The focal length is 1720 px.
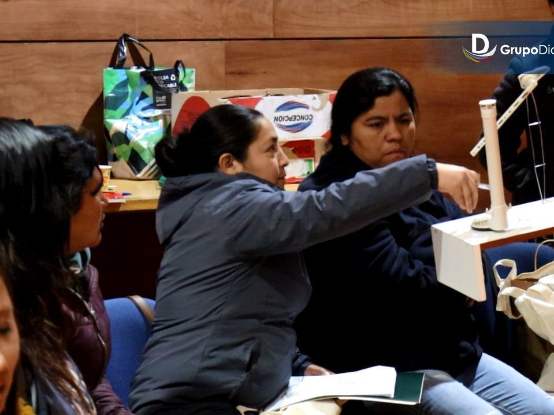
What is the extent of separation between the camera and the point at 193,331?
12.2 feet

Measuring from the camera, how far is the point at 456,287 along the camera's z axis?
13.0ft

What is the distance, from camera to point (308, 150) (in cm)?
634

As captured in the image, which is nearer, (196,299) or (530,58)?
(196,299)

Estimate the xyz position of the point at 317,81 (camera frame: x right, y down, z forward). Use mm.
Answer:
(174, -544, 7371)

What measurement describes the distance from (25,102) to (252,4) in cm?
110

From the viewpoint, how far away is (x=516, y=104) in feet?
13.1

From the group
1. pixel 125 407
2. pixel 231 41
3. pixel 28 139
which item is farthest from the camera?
pixel 231 41

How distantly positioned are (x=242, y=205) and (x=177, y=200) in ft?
1.12

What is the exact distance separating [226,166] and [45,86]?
271 cm

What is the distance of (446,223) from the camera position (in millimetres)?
4090

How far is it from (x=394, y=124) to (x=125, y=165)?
184 cm

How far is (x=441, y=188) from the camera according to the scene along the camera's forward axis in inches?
145

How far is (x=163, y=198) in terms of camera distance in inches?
159

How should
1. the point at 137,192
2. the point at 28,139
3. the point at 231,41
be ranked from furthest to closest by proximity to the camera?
the point at 231,41 → the point at 137,192 → the point at 28,139

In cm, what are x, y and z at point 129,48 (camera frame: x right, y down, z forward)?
(-59, -63, 681)

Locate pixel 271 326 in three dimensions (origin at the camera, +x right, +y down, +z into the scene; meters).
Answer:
(-0.01, 0.26, 3.76)

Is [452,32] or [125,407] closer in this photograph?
[125,407]

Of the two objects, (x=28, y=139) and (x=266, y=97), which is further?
(x=266, y=97)

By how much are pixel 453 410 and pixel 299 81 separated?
11.5ft

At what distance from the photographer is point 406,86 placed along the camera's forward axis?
4812mm

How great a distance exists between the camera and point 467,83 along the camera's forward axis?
7.83m

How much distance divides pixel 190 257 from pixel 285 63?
3542 millimetres
